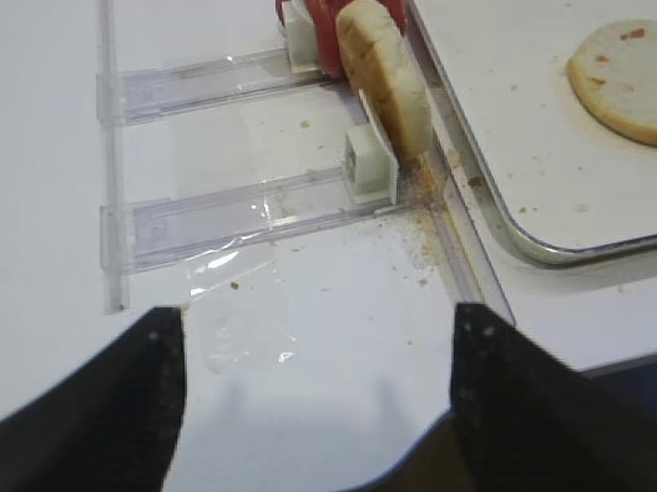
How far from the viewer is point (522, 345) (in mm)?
100

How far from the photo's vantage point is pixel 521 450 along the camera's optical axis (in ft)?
0.291

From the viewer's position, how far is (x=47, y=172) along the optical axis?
0.345 metres

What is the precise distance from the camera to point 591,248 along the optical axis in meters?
0.291

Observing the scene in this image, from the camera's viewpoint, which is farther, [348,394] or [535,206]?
[535,206]

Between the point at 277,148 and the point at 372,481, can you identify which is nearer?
the point at 372,481

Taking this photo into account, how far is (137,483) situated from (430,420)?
7.63 inches

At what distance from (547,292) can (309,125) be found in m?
0.159

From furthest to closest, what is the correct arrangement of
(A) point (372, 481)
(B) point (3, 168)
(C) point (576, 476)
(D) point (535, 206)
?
(B) point (3, 168) > (D) point (535, 206) > (A) point (372, 481) > (C) point (576, 476)

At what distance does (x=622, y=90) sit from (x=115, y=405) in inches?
13.33

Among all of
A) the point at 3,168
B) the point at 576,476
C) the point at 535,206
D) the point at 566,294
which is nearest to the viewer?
the point at 576,476

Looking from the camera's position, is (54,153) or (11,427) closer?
(11,427)

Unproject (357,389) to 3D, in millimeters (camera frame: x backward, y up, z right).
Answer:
(-279, -64, 13)

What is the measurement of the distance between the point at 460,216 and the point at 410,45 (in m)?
0.127

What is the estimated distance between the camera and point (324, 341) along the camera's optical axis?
0.950ft

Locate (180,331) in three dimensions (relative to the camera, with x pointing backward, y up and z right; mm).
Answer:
(-119, -17, -29)

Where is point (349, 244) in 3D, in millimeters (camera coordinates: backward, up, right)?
(-315, 1, 11)

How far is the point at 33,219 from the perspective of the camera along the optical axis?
1.079 feet

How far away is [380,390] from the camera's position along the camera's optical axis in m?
0.278

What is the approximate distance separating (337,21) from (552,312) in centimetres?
17.7

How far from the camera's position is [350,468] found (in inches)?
10.34

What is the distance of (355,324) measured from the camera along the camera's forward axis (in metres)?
0.294

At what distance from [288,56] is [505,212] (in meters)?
0.176
